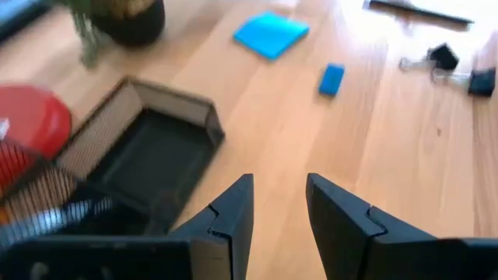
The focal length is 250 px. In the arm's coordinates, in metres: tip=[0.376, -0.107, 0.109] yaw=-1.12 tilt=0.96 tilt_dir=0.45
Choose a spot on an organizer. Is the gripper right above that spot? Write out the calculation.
Organizer: at (148, 155)
Going straight down, the gripper lands at: (265, 246)
Offset right in the image ≈ -0.115 m
Offset up in the image ≈ 0.088 m
Image right, in the arm's axes = (cos(yaw), sin(yaw)) = (cos(-1.12), sin(-1.12)) = (0.436, -0.900)
Image up, in the arm's axes = (-sin(yaw), cos(yaw)) = (0.900, 0.436)
Move = offset right × image right + offset up × image up = -0.115 × (0.436, -0.900) + 0.088 × (0.900, 0.436) = (0.029, 0.142) m
Target = tip + move = (0.376, -0.107) + (0.029, 0.142) = (0.405, 0.035) m
Distance to move = √(0.029² + 0.142²) = 0.145 m
Lined up (within 0.02 m)? 0.145 ≥ 0.02, so no
